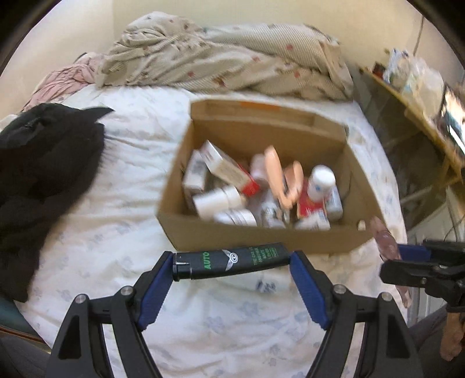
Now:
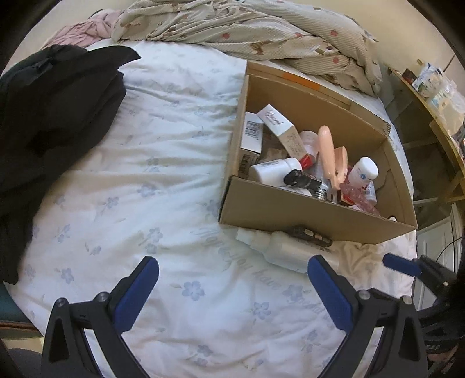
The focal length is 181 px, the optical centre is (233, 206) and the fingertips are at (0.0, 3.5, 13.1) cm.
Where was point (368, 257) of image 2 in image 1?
[339, 268]
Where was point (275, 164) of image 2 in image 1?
[212, 195]
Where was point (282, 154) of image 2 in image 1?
[226, 183]
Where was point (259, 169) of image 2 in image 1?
[197, 202]
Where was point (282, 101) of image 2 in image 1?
[224, 134]
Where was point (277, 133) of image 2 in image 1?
[212, 169]
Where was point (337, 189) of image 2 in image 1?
[287, 206]
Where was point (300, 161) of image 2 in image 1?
[239, 188]
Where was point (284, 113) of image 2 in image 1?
[231, 145]
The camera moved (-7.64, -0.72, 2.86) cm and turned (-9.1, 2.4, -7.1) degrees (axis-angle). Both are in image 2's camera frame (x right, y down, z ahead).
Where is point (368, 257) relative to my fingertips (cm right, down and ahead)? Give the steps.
Same point in image 1: (339, 268)
Lens distortion: too large to triangulate
Depth: about 22.1 cm
Right of the camera: about 21.6 cm
Down from the camera: about 8.1 cm
Offset = (right, down, depth) - fingertips = (21.6, 8.1, 22.1) - (0.0, 3.5, 13.1) = (21.6, 4.6, 9.0) cm
Between the fingers? no
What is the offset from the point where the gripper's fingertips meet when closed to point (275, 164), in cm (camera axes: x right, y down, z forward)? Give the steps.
Same point in image 1: (212, 195)
Lens distortion: small
Without the rotation = (212, 195) rotated by (9.1, -2.4, 7.1) degrees = (207, 162)
Disparity in x = 207 - 275 = -68 px
Pixels from centre = 207 - 233 = -26 px
Depth = (focal length * move right - pixels from centre * move ahead) / disparity = (181 * (-7.64) - (-26) * 2.86) / (-68) = (-1382.84 - (-74.36)) / (-68) = -1308.48 / (-68) = 19.2 cm
Right of the camera: about 4.6 cm
Down from the camera: about -4.7 cm
Offset = (right, down, depth) - fingertips = (4.6, -4.7, 19.2) - (0.0, 3.5, 13.1) = (4.6, -8.2, 6.1) cm
Between the fingers? no
